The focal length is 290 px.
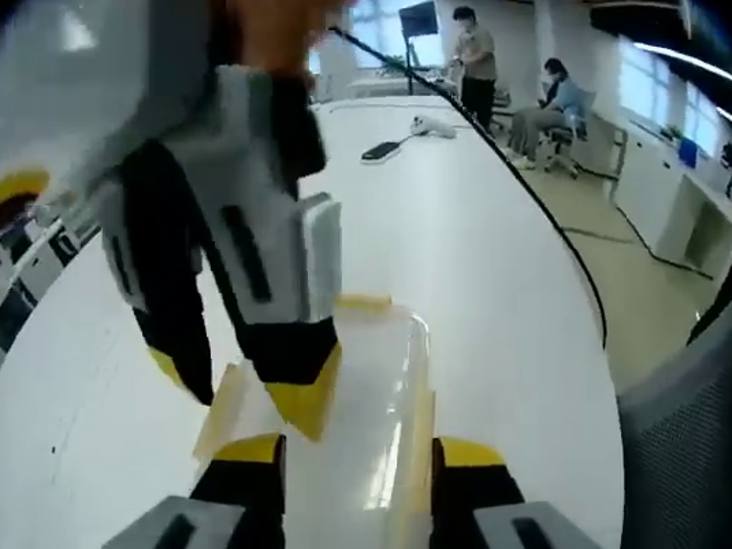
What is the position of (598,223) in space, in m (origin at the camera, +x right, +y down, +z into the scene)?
(2.035, -0.508, 1.904)

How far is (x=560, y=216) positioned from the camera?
6.476 feet

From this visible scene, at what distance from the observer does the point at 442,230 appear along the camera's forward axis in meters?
0.351

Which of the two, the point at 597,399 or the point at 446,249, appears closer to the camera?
the point at 597,399

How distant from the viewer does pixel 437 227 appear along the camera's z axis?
0.356 meters

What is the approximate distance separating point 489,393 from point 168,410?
0.916 ft

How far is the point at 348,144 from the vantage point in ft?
2.209

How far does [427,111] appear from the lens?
37.42 inches

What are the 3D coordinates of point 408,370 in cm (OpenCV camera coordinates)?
(3.4, 7.4, 21.6)

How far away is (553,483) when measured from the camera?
0.423ft

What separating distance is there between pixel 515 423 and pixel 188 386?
8.36 inches

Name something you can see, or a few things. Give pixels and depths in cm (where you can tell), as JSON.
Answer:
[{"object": "black cable", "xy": [549, 216]}, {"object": "white table", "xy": [474, 252], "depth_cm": 31.5}, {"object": "clear plastic container", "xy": [367, 368]}]

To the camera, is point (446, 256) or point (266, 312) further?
point (446, 256)

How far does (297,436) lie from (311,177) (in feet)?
1.525

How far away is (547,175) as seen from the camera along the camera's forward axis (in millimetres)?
2584

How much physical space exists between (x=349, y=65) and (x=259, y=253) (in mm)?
5684

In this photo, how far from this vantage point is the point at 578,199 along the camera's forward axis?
7.268 ft
